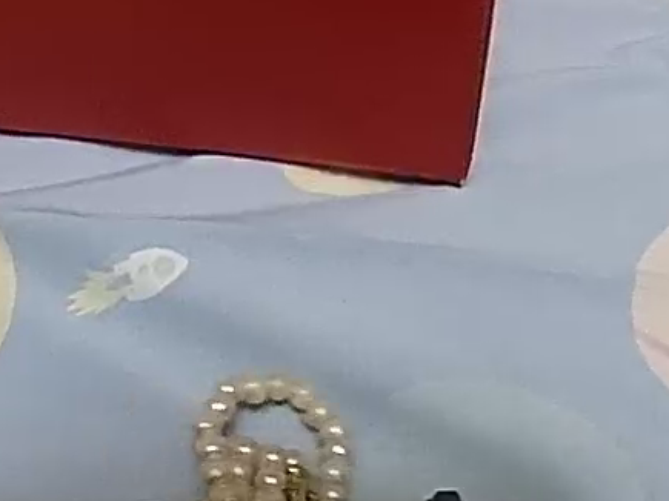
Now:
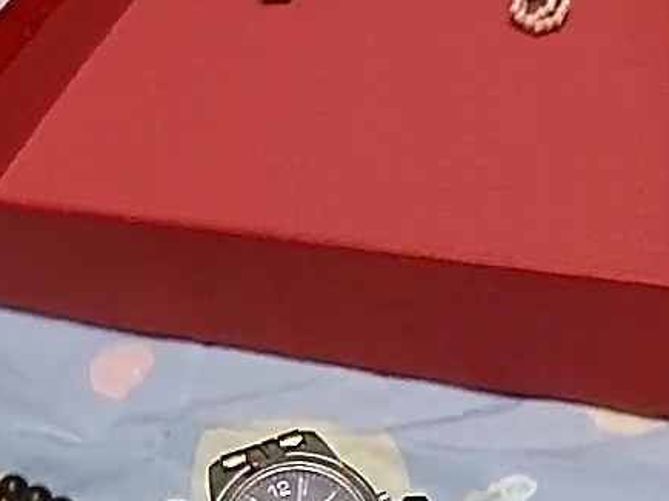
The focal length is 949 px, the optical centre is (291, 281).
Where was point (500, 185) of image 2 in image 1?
out of view
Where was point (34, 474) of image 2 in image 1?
out of view
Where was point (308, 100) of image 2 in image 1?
out of view
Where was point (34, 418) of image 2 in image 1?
out of view
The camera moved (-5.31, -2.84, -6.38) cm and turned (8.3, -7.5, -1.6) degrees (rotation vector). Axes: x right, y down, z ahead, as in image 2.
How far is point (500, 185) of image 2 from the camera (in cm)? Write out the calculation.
Same point in image 1: out of view, so can't triangulate
Depth by eye: about 28.4 cm
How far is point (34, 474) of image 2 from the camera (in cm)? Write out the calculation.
Same point in image 1: out of view, so can't triangulate
Depth by eye: about 23.8 cm
